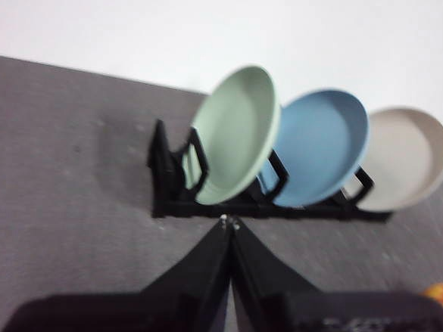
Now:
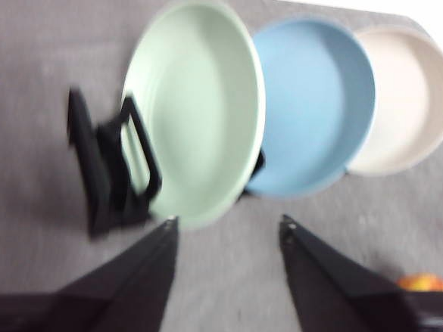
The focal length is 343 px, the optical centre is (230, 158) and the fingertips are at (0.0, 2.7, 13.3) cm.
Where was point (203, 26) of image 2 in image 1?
[248, 81]
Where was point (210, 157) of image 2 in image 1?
[242, 164]
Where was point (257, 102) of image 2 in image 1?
[273, 117]
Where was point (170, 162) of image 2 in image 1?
[215, 170]
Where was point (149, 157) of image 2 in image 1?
[202, 158]
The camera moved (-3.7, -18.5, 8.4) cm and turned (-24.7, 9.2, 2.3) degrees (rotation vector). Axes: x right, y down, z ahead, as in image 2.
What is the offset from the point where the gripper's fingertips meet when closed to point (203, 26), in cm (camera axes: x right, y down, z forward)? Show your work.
In image 1: (248, 81)
Lens distortion: small
Without the rotation = (248, 81) rotated by (24.7, -9.2, -2.3) degrees = (182, -105)
Parallax in y = -105 - 26 = -131 px
Pixels from centre = -105 - 158 = -263 px
Depth = (focal length * move down - pixels from centre * move ahead) / parallax = (343 * (-18.5) - (-263) * 8.4) / (-131) = (-6345.5 - (-2209.2)) / (-131) = -4136.3 / (-131) = 31.6 cm
Right of the camera = (x - centre x) * depth / focal length = (203 - 230) * 31.6 / 343 = -2.5 cm
Down from the camera = (y - centre y) * depth / focal length = (26 - 158) * 31.6 / 343 = -12.2 cm
Offset = (right, down, depth) - fingertips = (-2.5, -12.2, 31.6) - (0.0, 2.7, 13.3) = (-2.5, -14.9, 18.3) cm
If I closed now, would that point be between the fingertips? no
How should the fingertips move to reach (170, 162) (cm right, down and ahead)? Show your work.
In image 1: (215, 170)
Lens distortion: small
Without the rotation = (215, 170) rotated by (24.7, -9.2, -2.3) degrees = (152, 15)
Parallax in y = 15 - 162 = -147 px
Pixels from centre = 15 - 158 = -143 px
Depth = (focal length * move down - pixels from centre * move ahead) / parallax = (343 * (-18.5) - (-143) * 8.4) / (-147) = (-6345.5 - (-1201.2)) / (-147) = -5144.3 / (-147) = 35.0 cm
Right of the camera = (x - centre x) * depth / focal length = (170 - 230) * 35.0 / 343 = -6.1 cm
Down from the camera = (y - centre y) * depth / focal length = (162 - 158) * 35.0 / 343 = 0.4 cm
Offset = (right, down, depth) - fingertips = (-6.1, 0.4, 35.0) - (0.0, 2.7, 13.3) = (-6.1, -2.3, 21.7) cm
If I closed now, would that point be between the fingertips? no
